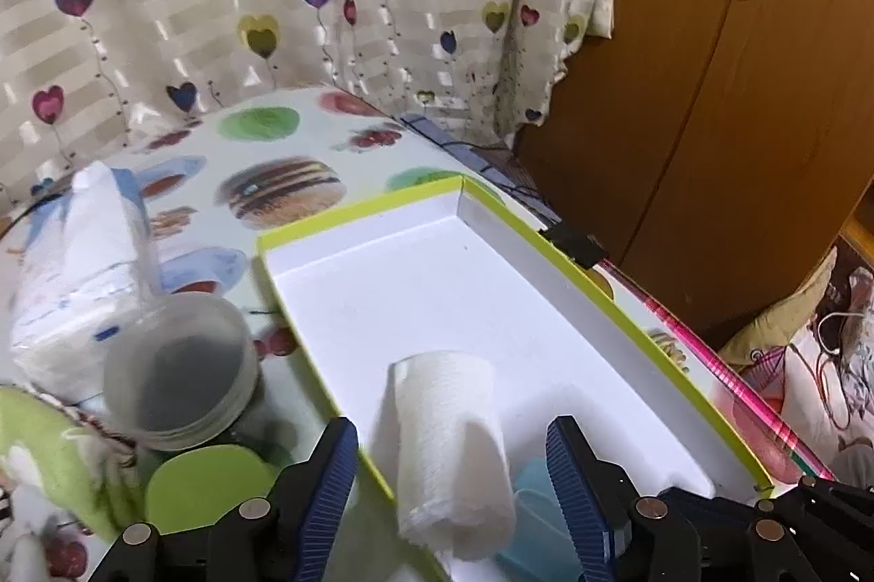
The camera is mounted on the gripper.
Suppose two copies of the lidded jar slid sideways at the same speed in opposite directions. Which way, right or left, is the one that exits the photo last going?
right

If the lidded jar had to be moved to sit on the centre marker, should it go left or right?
right

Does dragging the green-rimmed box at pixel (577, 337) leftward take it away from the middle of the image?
no

